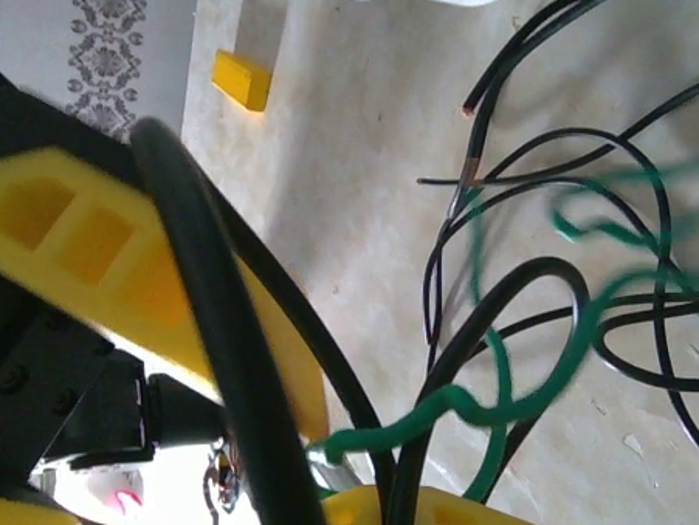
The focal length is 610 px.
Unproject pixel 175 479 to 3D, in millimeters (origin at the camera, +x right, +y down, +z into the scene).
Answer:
(-191, 240, 674)

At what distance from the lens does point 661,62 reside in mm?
193

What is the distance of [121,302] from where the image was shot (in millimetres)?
87

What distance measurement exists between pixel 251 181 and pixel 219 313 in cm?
45.8

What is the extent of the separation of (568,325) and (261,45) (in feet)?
1.164

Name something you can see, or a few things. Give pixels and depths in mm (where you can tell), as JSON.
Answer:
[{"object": "black cable", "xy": [408, 479]}, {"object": "small yellow block", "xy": [241, 79], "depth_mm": 473}, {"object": "green wire", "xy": [595, 304]}]

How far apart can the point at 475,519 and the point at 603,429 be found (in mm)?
153

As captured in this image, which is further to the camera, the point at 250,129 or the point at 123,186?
the point at 250,129

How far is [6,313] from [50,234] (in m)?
0.047

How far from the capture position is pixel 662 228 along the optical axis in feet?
0.619

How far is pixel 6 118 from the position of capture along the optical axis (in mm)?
98

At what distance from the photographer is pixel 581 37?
221 millimetres

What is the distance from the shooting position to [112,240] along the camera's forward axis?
0.300ft

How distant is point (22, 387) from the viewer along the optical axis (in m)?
0.131

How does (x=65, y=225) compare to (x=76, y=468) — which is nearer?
(x=65, y=225)

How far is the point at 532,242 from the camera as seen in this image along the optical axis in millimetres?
239

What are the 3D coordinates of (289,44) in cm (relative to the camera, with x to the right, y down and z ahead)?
(-4.2, -15.3, 43.7)

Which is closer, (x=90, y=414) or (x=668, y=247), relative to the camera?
(x=668, y=247)
